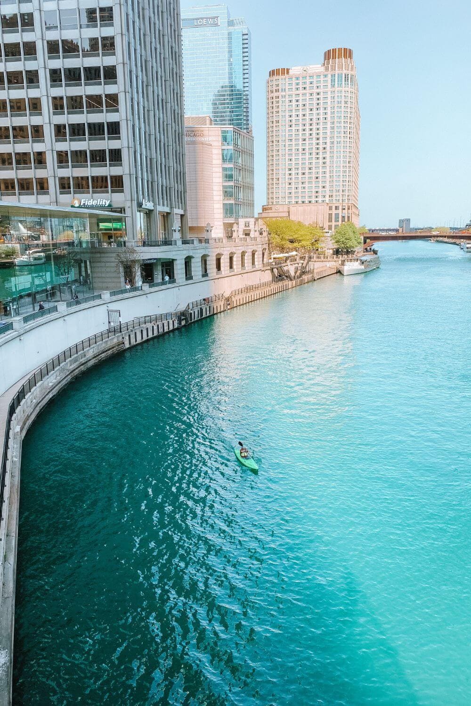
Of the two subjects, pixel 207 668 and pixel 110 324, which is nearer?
pixel 207 668

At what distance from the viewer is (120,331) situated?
57625mm

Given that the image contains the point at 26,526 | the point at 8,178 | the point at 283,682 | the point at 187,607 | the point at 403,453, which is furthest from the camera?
the point at 8,178

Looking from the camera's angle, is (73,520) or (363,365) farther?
(363,365)

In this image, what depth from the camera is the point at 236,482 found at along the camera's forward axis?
2916 centimetres

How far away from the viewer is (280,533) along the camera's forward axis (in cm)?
2459

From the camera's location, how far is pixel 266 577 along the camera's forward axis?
21.7 meters

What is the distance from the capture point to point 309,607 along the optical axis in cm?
2014

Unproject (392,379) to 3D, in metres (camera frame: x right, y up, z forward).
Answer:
(13.73, -2.29, 47.03)

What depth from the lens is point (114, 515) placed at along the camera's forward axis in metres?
25.9

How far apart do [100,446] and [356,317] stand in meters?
53.2

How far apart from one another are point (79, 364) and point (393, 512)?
102 feet

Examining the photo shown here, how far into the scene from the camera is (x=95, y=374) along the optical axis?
1914 inches

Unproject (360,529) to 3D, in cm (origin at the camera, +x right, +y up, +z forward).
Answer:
(580, -821, 2489)

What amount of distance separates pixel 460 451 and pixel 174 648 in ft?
70.8

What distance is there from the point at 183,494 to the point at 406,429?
16209mm

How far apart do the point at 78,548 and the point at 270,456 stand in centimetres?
1278

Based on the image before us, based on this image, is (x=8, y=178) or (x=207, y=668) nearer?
(x=207, y=668)

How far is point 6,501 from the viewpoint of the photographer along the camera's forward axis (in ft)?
74.1

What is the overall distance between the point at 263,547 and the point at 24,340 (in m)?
24.6

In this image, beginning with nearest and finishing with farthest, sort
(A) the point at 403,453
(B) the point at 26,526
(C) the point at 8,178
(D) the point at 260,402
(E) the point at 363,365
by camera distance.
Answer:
(B) the point at 26,526
(A) the point at 403,453
(D) the point at 260,402
(E) the point at 363,365
(C) the point at 8,178

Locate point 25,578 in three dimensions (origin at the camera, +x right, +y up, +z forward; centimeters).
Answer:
(-834, -896, 2133)

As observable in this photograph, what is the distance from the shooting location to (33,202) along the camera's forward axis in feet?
242
